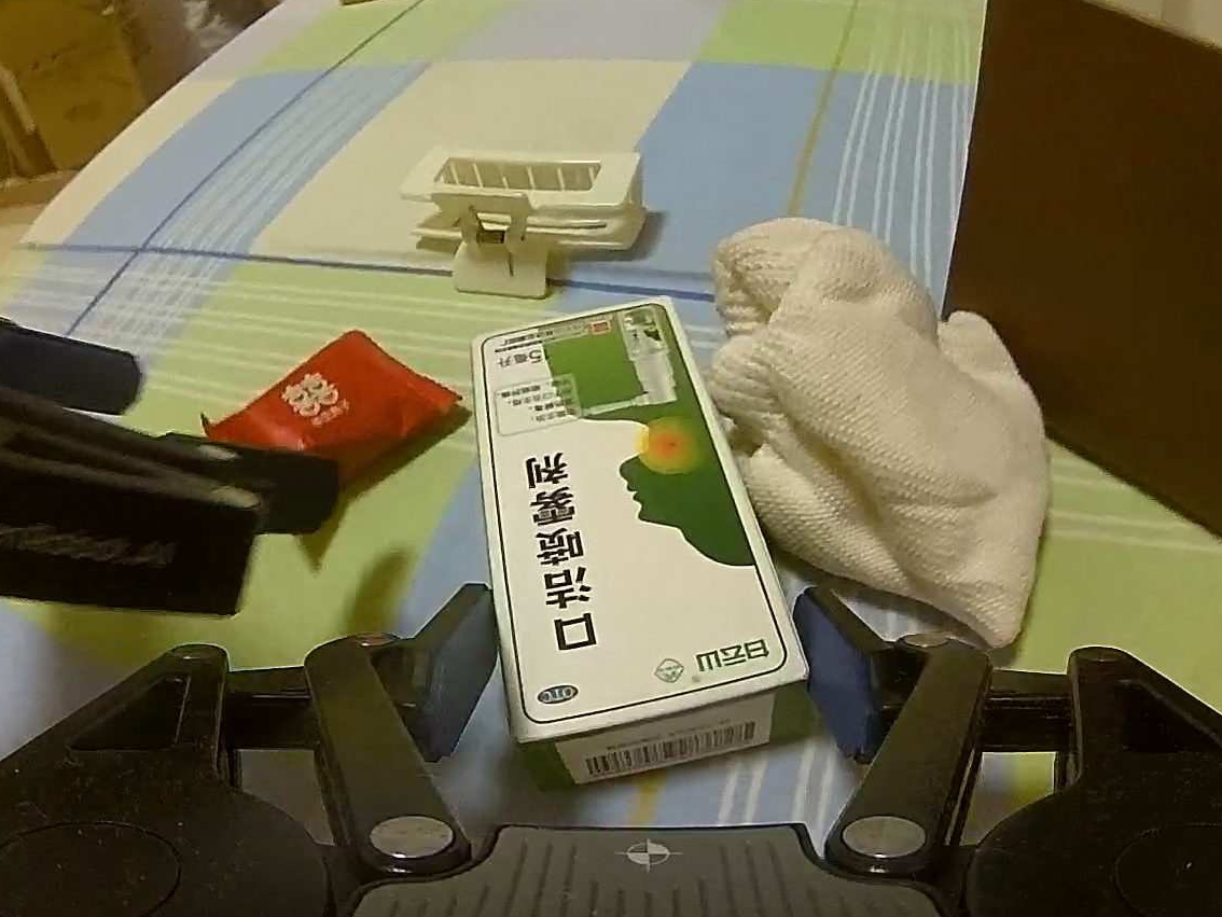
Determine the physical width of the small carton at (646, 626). 0.048 m
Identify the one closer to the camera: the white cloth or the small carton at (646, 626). the small carton
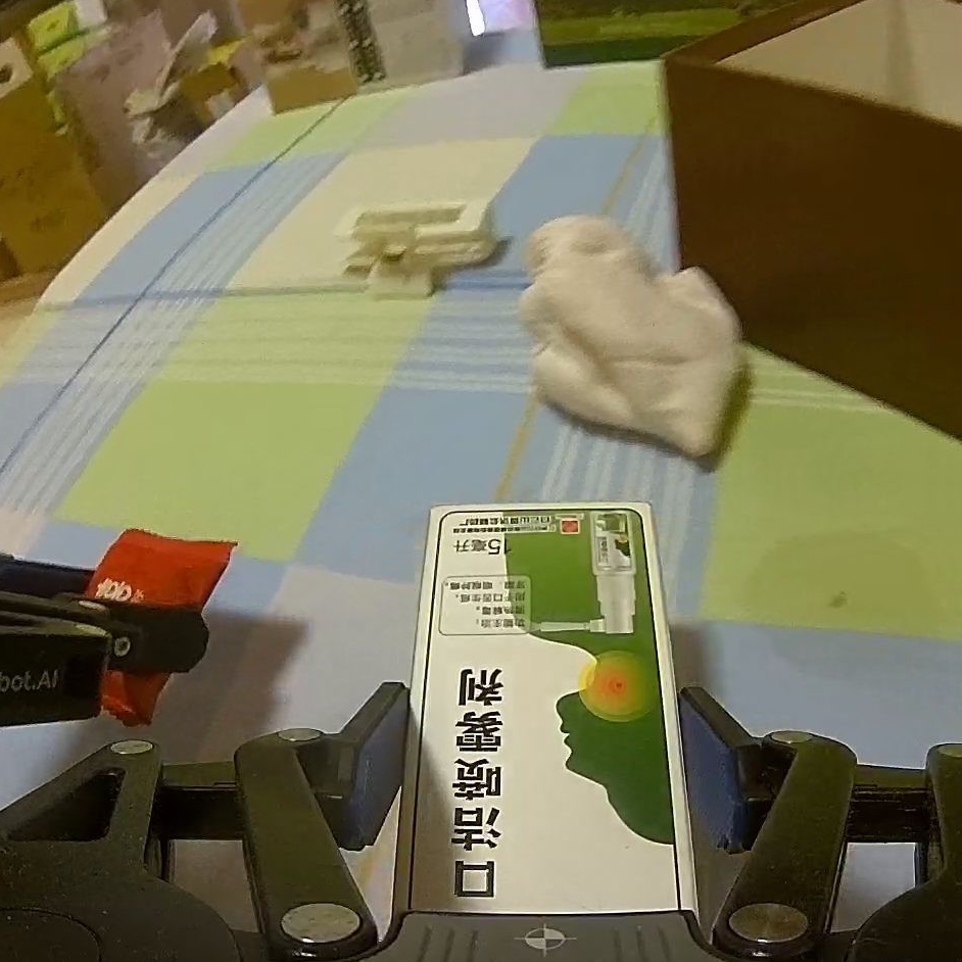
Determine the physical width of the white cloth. 0.082 m
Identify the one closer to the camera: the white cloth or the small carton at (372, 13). the white cloth
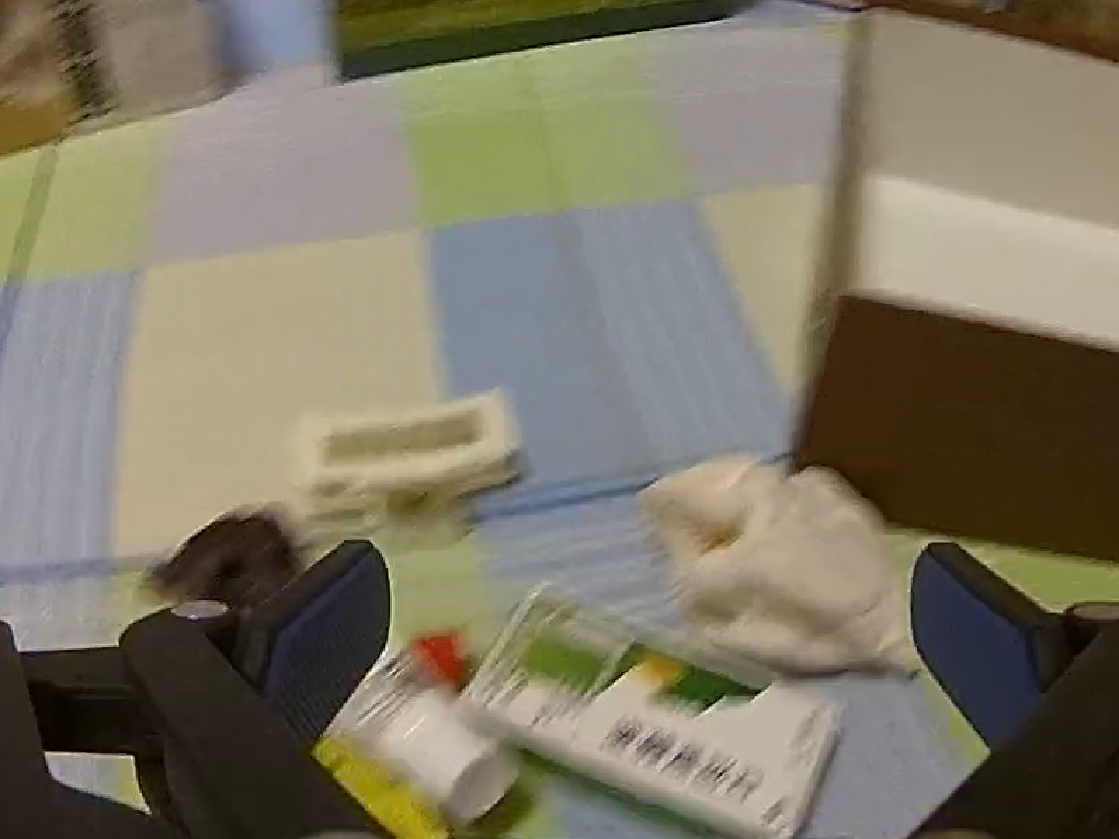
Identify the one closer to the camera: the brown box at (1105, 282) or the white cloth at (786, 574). the white cloth
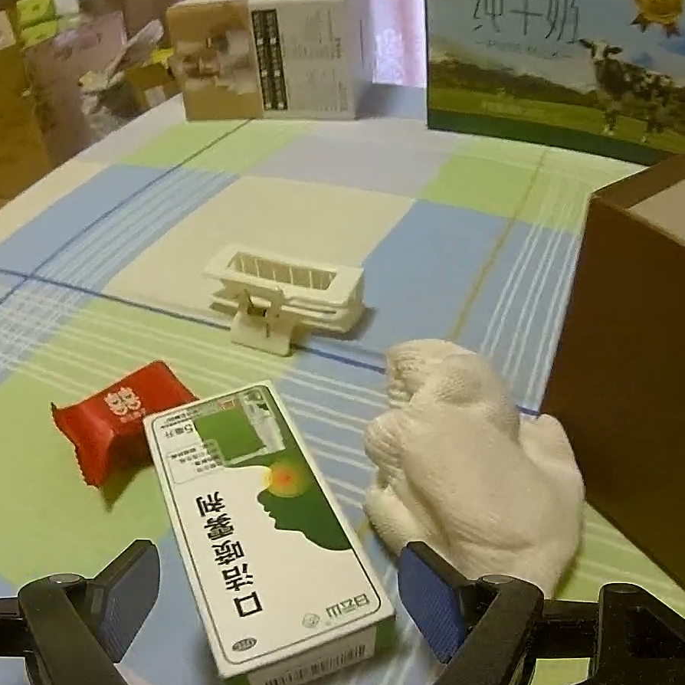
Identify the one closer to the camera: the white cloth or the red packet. the white cloth
